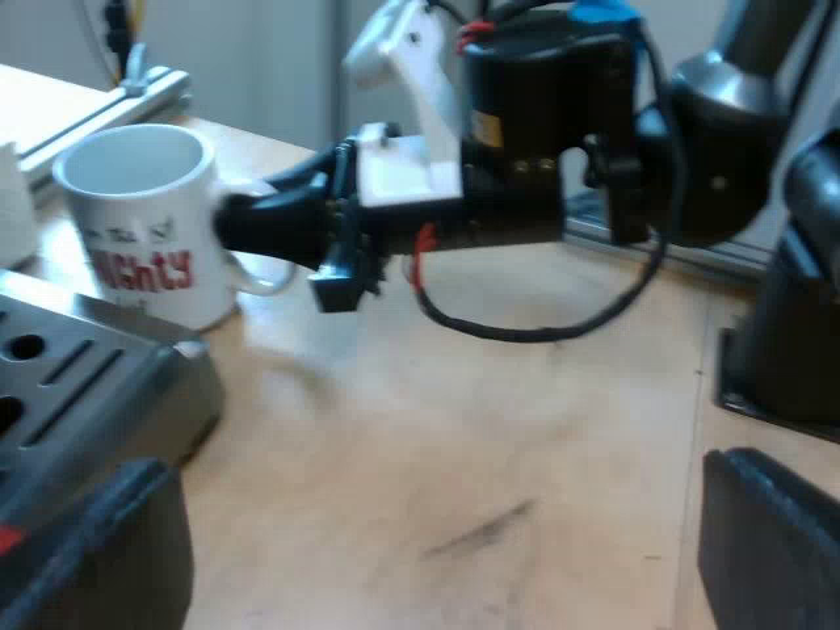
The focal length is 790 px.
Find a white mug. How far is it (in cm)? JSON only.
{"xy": [138, 217], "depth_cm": 39.9}
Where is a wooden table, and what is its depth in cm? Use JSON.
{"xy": [500, 433], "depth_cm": 43.5}
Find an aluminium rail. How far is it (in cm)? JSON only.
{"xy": [125, 100], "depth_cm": 63.0}
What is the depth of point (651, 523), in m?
0.399
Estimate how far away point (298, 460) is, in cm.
40.5
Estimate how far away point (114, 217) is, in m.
0.399
